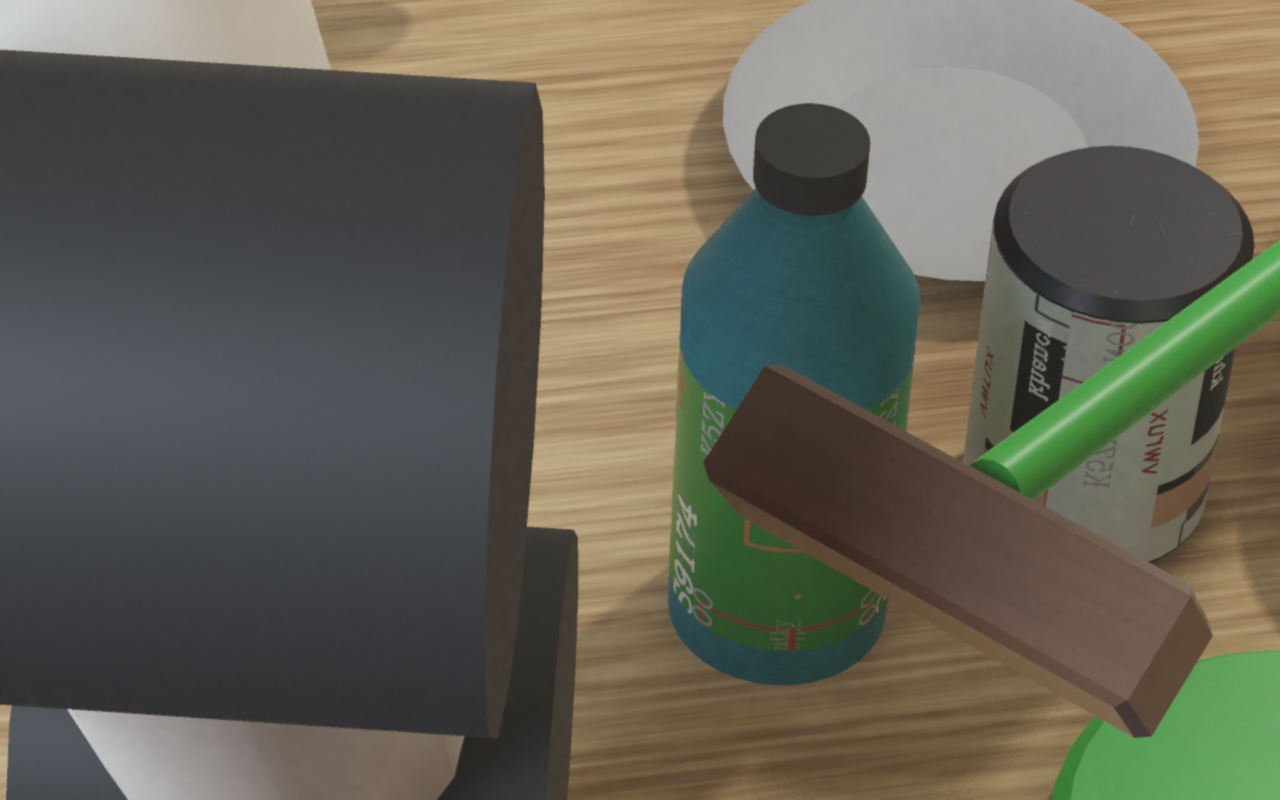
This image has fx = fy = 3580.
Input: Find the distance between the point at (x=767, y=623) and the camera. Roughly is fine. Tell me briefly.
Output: Along the camera's viewing axis, the point at (x=767, y=623) is 101 centimeters out.
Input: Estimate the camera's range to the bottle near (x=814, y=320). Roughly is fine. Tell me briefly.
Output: In this image, the depth of the bottle near (x=814, y=320) is roughly 94 centimeters.
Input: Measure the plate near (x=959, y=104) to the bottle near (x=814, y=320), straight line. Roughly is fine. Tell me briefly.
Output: The estimated distance from the bottle near (x=814, y=320) to the plate near (x=959, y=104) is 29 centimeters.
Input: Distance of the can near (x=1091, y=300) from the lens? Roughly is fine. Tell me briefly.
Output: From where the picture was taken, the can near (x=1091, y=300) is about 99 centimeters away.
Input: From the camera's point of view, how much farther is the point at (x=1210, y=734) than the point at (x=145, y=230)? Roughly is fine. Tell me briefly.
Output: The range offset of the point at (x=1210, y=734) beyond the point at (x=145, y=230) is 48 centimeters.
